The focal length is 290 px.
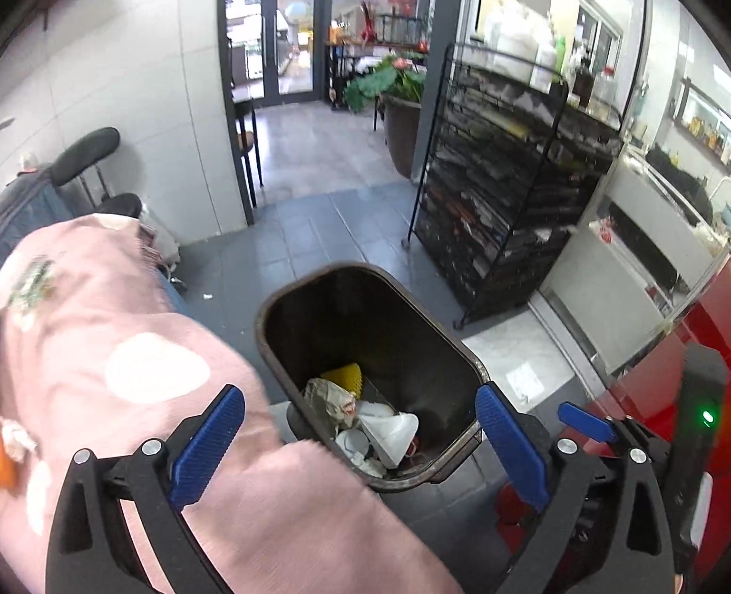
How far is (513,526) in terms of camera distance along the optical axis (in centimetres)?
49.8

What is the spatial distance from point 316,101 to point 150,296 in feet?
14.320

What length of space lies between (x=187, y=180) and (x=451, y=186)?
3.402ft

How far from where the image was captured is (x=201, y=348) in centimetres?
17.8

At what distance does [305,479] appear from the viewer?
0.127 meters

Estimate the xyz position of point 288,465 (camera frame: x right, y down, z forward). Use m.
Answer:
(-0.041, 0.090, 0.133)

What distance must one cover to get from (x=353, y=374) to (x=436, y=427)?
0.220 meters

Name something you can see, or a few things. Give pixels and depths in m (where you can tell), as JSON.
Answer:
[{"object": "black wire rack", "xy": [502, 194]}, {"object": "yellow foam net", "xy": [346, 374]}, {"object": "brown trash bin", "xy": [460, 351], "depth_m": 0.351}, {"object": "pink-clothed table", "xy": [137, 327], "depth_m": 0.155}, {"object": "small white wad", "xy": [17, 436]}]

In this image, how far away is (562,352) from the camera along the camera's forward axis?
94.5 centimetres

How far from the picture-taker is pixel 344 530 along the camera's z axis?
0.390 ft

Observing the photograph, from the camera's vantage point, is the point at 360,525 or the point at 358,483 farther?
the point at 358,483

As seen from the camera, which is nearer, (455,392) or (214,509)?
(214,509)

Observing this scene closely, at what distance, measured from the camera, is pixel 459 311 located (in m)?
1.047

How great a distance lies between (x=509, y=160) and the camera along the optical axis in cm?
62.7

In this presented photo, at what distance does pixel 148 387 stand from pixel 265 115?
3.973 m

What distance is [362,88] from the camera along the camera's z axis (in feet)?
5.013

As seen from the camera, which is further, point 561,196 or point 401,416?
point 561,196

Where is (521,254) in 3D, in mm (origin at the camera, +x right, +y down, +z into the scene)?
(465, -128, 778)
